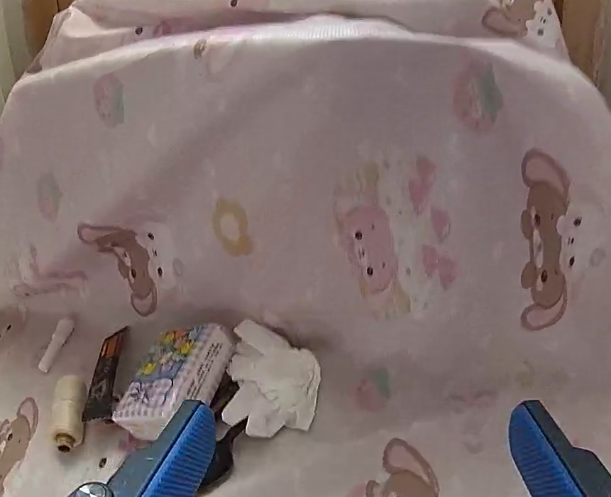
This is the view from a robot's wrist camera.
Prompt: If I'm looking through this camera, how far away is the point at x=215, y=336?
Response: Approximately 10.0 inches

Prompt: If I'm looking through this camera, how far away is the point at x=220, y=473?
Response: Approximately 8.2 inches

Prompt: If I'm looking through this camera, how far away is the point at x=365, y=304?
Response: Approximately 9.5 inches

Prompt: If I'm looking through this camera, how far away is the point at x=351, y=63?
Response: Approximately 7.1 inches

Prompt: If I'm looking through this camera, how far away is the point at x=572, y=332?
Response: Approximately 8.5 inches

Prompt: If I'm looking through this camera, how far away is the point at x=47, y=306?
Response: Approximately 13.1 inches

